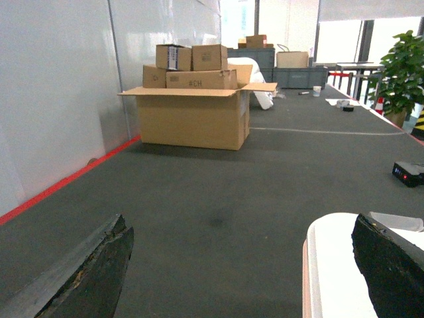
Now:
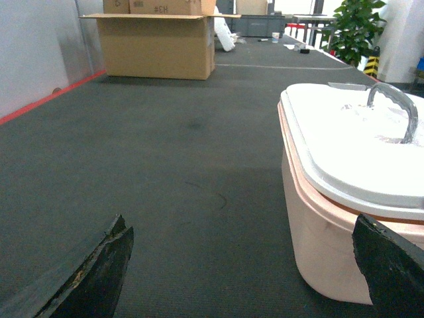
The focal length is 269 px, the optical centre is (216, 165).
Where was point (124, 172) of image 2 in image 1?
[126, 294]
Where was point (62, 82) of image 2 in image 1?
[99, 151]
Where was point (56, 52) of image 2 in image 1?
[95, 125]
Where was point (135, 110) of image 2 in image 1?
[158, 193]
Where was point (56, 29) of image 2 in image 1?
[97, 105]
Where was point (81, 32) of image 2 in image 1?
[122, 102]
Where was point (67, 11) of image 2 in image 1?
[110, 87]
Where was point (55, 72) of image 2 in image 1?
[92, 144]
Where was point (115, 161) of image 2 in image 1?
hidden
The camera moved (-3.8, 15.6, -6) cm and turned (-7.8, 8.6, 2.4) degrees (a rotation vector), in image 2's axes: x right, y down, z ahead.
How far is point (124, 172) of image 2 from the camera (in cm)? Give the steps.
Same point in image 1: (126, 294)
Lens distortion: small
Without the rotation = (126, 294) rotated by (7.8, -8.6, -2.4) degrees = (90, 262)
Disparity in y = 262 - 172 = 90 px
Pixels from centre = 262 - 165 = 97 px
Depth = (focal length * move down - pixels from centre * move ahead) / disparity = (269 * 15.6 - 97 * (-6)) / 90 = (4196.4 - (-582)) / 90 = 4778.4 / 90 = 53.1 cm
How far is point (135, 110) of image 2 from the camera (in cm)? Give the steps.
Same point in image 1: (158, 193)
Lens distortion: small
Without the rotation = (158, 193) rotated by (7.8, -8.6, -2.4) degrees = (115, 160)
Disparity in y = 160 - 110 = 50 px
Pixels from centre = 160 - 165 = -5 px
Depth = (focal length * move down - pixels from centre * move ahead) / disparity = (269 * 15.6 - (-5) * (-6)) / 50 = (4196.4 - 30) / 50 = 4166.4 / 50 = 83.3 cm
